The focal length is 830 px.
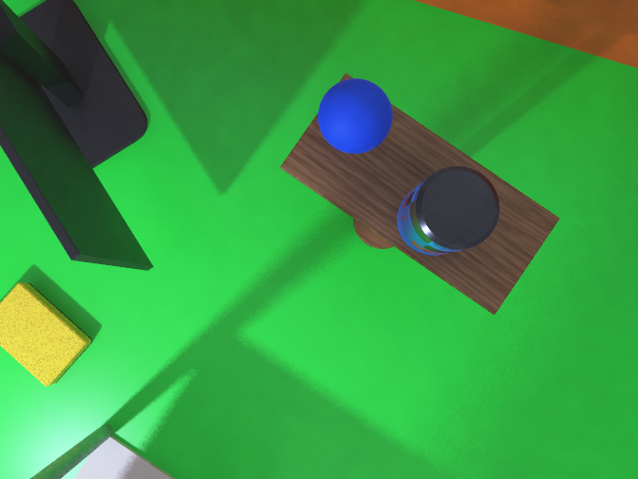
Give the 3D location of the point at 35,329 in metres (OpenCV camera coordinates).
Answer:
(-0.351, 0.111, 1.016)

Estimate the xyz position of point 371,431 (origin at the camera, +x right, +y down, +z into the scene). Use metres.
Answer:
(0.067, 0.245, 1.064)

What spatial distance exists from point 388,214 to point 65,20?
0.557m

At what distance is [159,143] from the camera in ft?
3.529

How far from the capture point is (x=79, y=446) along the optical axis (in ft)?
2.965

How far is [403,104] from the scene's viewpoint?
3.581 feet

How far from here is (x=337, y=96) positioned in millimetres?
722

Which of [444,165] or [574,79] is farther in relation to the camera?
[574,79]

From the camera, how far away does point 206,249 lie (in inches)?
42.12

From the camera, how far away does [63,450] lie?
1047 millimetres

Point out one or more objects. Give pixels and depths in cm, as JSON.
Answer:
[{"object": "ball", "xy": [355, 116], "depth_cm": 71.5}, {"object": "sponge", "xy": [36, 334], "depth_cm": 101.6}, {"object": "monitor", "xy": [32, 123], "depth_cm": 74.3}, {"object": "can", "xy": [448, 212], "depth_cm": 65.7}]

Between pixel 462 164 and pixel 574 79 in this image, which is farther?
pixel 574 79

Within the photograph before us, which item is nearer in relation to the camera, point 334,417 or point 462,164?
point 462,164

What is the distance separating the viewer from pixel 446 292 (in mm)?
1079

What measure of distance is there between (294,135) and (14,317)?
0.422m

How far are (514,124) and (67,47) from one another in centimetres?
58.9

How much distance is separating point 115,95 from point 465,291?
54.7 centimetres

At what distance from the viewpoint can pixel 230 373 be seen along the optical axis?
1.062m
